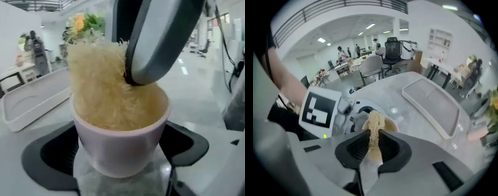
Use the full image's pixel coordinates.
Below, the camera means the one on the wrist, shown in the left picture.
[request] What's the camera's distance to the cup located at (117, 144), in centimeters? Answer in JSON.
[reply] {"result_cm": 4.2}
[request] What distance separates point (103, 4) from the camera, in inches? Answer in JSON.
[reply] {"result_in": 86.4}
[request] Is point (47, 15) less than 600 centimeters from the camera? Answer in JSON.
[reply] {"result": true}
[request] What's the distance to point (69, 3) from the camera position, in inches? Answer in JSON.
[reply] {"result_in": 102.0}
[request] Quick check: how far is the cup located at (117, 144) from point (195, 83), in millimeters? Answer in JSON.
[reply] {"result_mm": 339}
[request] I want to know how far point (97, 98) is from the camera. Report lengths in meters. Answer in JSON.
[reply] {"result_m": 0.069}
